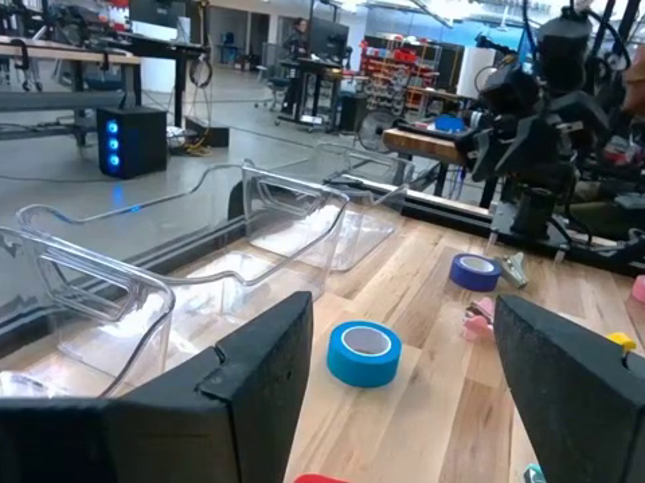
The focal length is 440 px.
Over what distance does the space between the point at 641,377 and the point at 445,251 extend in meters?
0.595

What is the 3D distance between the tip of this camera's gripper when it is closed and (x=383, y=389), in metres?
0.264

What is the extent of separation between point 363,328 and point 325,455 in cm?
12.3

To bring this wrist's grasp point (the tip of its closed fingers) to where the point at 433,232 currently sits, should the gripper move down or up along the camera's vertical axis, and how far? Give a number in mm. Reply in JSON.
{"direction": "up", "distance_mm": 35}

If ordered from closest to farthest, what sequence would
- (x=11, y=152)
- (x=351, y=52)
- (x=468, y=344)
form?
(x=468, y=344) < (x=11, y=152) < (x=351, y=52)

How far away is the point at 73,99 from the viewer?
11.671ft

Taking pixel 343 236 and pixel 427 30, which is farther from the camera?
pixel 427 30

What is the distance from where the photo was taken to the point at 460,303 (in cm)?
49.7

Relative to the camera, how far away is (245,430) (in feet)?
0.213

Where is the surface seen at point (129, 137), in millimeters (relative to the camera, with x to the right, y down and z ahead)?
(-1488, -811, 3552)

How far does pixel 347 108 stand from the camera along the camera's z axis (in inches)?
185.41

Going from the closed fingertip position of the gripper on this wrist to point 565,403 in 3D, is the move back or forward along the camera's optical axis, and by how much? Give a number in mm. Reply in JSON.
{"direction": "back", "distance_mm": 36}

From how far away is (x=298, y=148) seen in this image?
4.771 meters

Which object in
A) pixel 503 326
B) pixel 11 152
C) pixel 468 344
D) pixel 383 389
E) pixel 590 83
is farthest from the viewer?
pixel 11 152

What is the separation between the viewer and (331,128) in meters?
4.886

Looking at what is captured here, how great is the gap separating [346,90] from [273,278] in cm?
457.3

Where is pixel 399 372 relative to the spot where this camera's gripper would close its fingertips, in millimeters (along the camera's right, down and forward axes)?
(46, 94, 264)

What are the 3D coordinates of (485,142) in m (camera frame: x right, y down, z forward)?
(0.210, -0.127, 0.541)

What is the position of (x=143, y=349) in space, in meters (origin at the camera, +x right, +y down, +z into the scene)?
(-0.098, 0.060, 0.251)

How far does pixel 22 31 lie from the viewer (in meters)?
3.536

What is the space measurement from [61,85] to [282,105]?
7.197 ft

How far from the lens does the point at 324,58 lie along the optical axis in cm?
473.8

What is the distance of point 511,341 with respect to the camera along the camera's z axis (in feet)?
0.303

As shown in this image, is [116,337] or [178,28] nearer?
[116,337]

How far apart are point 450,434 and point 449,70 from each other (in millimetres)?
4194

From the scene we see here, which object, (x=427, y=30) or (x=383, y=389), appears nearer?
(x=383, y=389)

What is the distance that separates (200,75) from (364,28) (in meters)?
1.808
